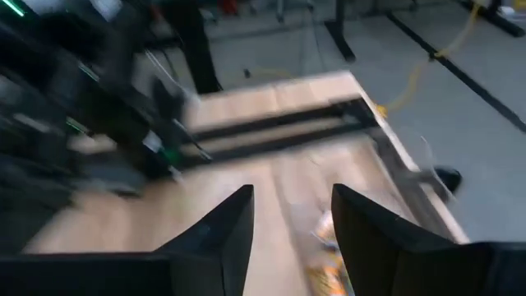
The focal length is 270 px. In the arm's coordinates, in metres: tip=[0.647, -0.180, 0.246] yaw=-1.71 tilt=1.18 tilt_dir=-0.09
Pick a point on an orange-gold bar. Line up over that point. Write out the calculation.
Orange-gold bar: pixel (324, 267)
Spot straight below the gripper: below the image
Gap right in the image ≈ 0.025 m
Gap up in the image ≈ 0.063 m
Image right, in the arm's axes = (cos(yaw), sin(yaw)) = (cos(-1.71), sin(-1.71)) = (-0.139, -0.990)
Image up, in the arm's axes = (-sin(yaw), cos(yaw)) = (0.990, -0.139)
Move = gap right * image right + gap up * image up = 0.025 * (-0.139, -0.990) + 0.063 * (0.990, -0.139) = (0.059, -0.034) m
New position = tip + move = (0.647, -0.180) + (0.059, -0.034) = (0.706, -0.214) m
Distance to move = sqrt(0.059^2 + (-0.034)^2) = 0.068 m
Lined up to begin with (within 0.02 m)? 0.068 >= 0.02, so no
